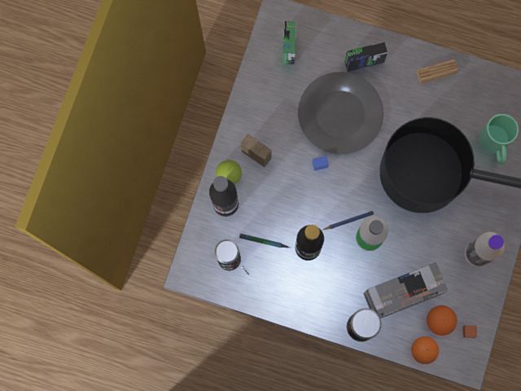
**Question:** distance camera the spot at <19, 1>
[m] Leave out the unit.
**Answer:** 2.94

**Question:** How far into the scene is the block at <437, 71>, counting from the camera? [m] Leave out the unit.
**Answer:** 2.22

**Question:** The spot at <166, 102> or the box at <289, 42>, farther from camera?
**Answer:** spot at <166, 102>

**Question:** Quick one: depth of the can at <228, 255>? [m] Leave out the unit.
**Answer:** 2.03

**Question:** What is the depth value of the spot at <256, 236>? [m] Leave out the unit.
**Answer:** 2.17

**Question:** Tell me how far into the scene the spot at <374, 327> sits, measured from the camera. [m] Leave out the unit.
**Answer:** 2.00

